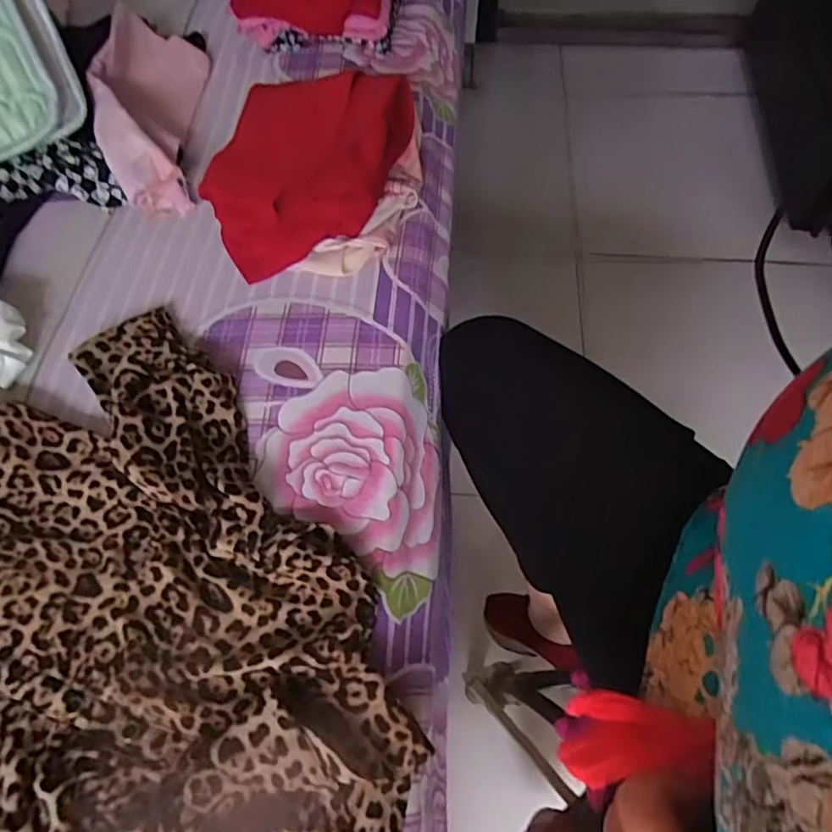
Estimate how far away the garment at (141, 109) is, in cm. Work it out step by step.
Edge pixels: (151, 27), (130, 205)
Physical size ≈ 20.6 cm
Apparent size = sqrt((151 - 130)^2 + (205 - 27)^2) = 179 px
Focal length ≈ 580 px
Distance = focal length * physical size / apparent size = 580 * 20.6 / 179 = 66.7 cm
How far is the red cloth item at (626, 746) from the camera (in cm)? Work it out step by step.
Edge pixels: (559, 737), (715, 737)
Physical size ≈ 8.7 cm
Apparent size = 715 - 559 = 156 px
Distance = focal length * physical size / apparent size = 580 * 8.7 / 156 = 32.3 cm
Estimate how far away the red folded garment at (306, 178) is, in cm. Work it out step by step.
Edge pixels: (202, 178), (390, 176)
Physical size ≈ 19.7 cm
Apparent size = sqrt((390 - 202)^2 + (178 - 176)^2) = 188 px
Distance = focal length * physical size / apparent size = 580 * 19.7 / 188 = 60.8 cm
